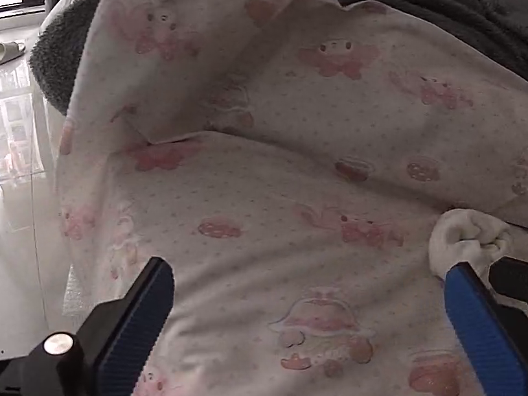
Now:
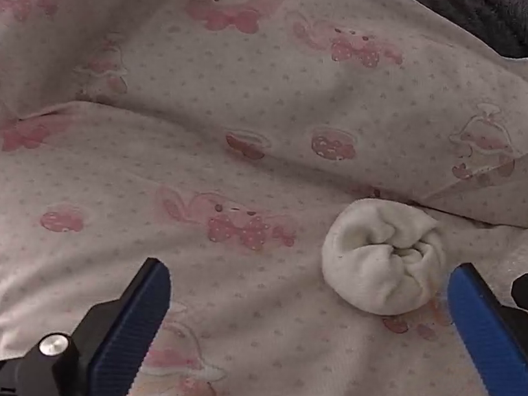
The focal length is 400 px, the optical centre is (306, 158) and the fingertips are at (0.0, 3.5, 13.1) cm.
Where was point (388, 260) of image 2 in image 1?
[480, 249]
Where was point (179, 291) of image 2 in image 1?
[330, 279]
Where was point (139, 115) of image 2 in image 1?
[262, 144]
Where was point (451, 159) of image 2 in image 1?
[510, 179]
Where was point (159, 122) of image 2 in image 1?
[279, 150]
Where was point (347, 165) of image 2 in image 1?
[433, 185]
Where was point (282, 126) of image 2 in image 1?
[384, 154]
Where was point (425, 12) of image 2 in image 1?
[486, 60]
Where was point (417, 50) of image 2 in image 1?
[483, 94]
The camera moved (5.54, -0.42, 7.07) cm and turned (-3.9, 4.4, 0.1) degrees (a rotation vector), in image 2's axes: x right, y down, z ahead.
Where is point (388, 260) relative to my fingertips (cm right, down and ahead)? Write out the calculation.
In image 1: (480, 249)
Lens distortion: too large to triangulate
Estimated depth: about 17.3 cm
Right of the camera: about 3.7 cm
Down from the camera: about 4.6 cm
Offset = (right, down, depth) - fingertips = (3.7, 4.6, 17.3) - (0.0, 3.5, 13.1) = (3.7, 1.1, 4.2) cm
Would closing now pinch that exact spot? no
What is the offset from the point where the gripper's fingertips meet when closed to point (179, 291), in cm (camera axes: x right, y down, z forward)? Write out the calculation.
In image 1: (330, 279)
Lens distortion: too large to triangulate
Estimated depth: about 16.9 cm
Right of the camera: about -5.8 cm
Down from the camera: about 6.1 cm
Offset = (right, down, depth) - fingertips = (-5.8, 6.1, 16.9) - (0.0, 3.5, 13.1) = (-5.8, 2.6, 3.8) cm
Would closing now pinch that exact spot? no
